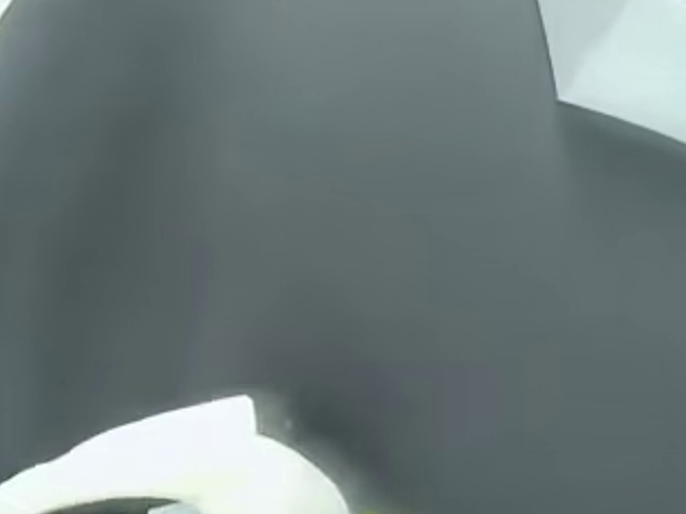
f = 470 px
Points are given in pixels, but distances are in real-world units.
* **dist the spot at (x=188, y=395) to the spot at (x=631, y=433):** 7.9 inches
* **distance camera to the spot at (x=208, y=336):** 7.4 inches
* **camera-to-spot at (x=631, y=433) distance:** 6.9 inches
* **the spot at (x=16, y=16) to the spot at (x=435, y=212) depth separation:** 2.3 inches
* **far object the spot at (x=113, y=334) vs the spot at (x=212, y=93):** the spot at (x=212, y=93)
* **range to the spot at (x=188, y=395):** 7.1 inches
